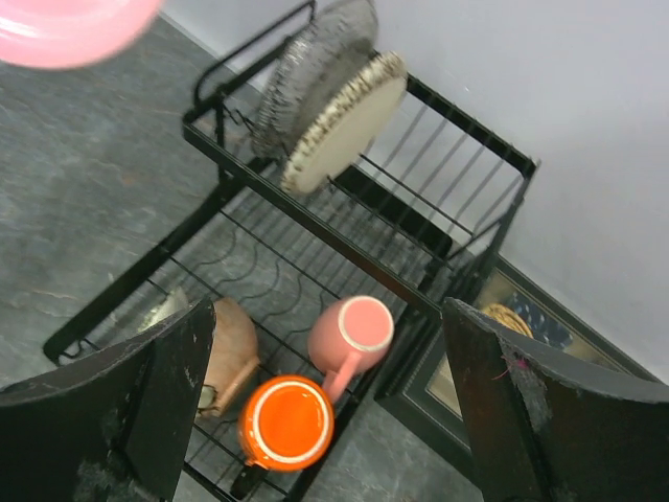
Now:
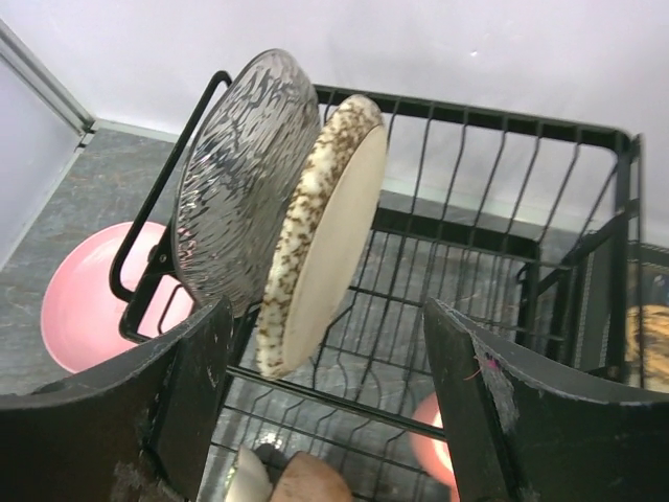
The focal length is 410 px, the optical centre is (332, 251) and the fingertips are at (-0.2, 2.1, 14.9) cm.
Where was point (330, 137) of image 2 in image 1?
[384, 61]
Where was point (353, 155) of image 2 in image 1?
[390, 81]
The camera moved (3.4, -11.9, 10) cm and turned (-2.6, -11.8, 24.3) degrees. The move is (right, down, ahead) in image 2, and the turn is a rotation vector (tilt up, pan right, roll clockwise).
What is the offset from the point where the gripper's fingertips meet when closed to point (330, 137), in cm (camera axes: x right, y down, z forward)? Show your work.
Same point in image 1: (384, 61)
Lens distortion: small
Without the rotation = (384, 61) rotated by (2.6, 11.8, -24.3) degrees = (380, 10)
Shift in y = 10 - 137 = -127 px
Pixels from centre = 10 - 251 = -241 px
Depth = (focal length * move down - pixels from centre * move ahead) / shift = (410 * (-11.9) - (-241) * 10) / (-127) = (-4879 - (-2410)) / (-127) = -2469 / (-127) = 19.4 cm
Right of the camera = (x - centre x) * depth / focal length = (330 - 332) * 19.4 / 410 = -0.1 cm
Down from the camera = (y - centre y) * depth / focal length = (137 - 251) * 19.4 / 410 = -5.4 cm
Offset = (right, down, depth) - fingertips = (-0.1, -5.4, 19.4) - (-0.2, 2.1, 14.9) = (0.1, -7.5, 4.5) cm
Between the fingers? no
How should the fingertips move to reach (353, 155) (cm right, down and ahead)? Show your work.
Same point in image 1: (390, 81)
Lens distortion: small
Without the rotation = (390, 81) rotated by (2.6, 11.8, -24.3) degrees = (394, 26)
Shift in y = 26 - 155 = -129 px
Pixels from centre = 26 - 251 = -225 px
Depth = (focal length * move down - pixels from centre * move ahead) / shift = (410 * (-11.9) - (-225) * 10) / (-129) = (-4879 - (-2250)) / (-129) = -2629 / (-129) = 20.4 cm
Right of the camera = (x - centre x) * depth / focal length = (353 - 332) * 20.4 / 410 = 1.0 cm
Down from the camera = (y - centre y) * depth / focal length = (155 - 251) * 20.4 / 410 = -4.8 cm
Offset = (right, down, depth) - fingertips = (1.0, -4.8, 20.4) - (-0.2, 2.1, 14.9) = (1.2, -6.9, 5.5) cm
Between the fingers? no
